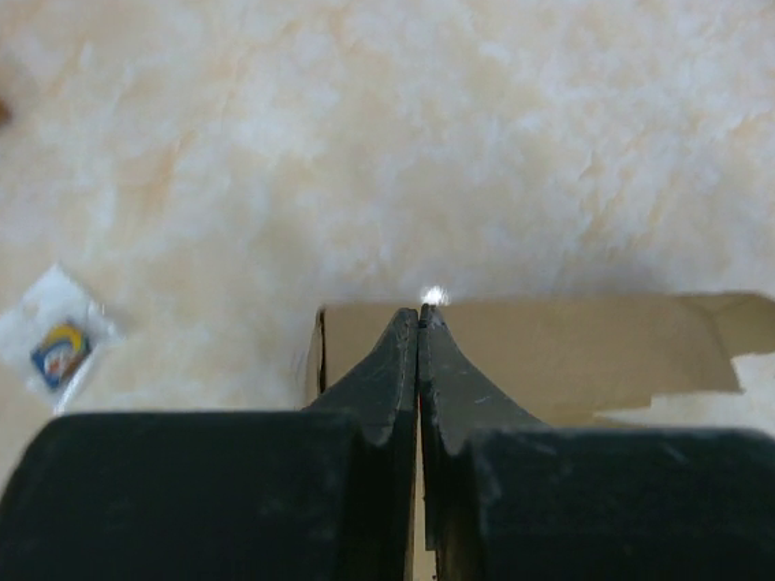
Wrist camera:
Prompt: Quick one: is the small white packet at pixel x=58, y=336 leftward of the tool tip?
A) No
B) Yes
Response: B

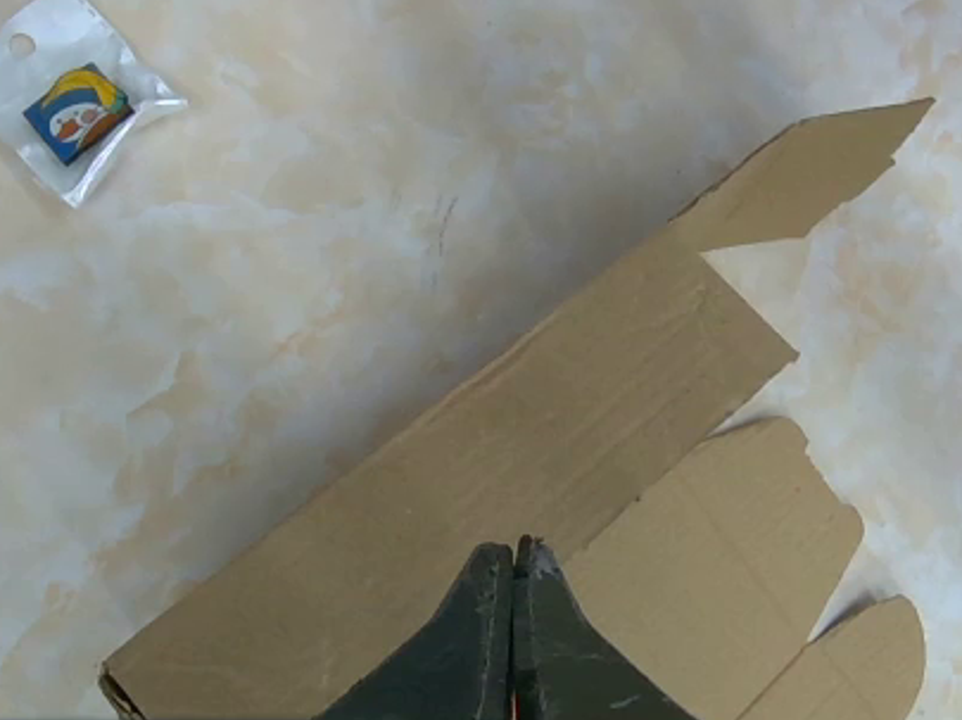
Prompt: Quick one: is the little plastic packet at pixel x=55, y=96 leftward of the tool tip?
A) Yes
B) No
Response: A

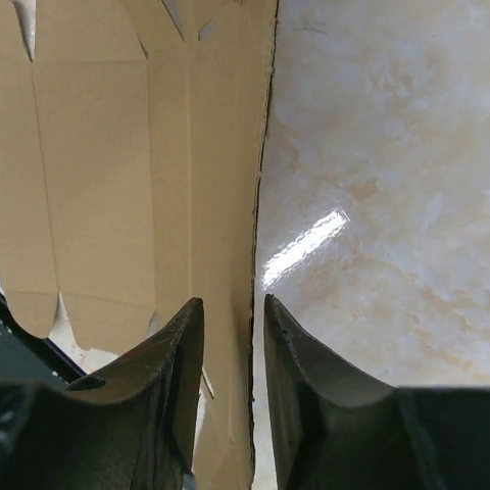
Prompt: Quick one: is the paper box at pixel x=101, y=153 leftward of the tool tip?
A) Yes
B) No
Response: A

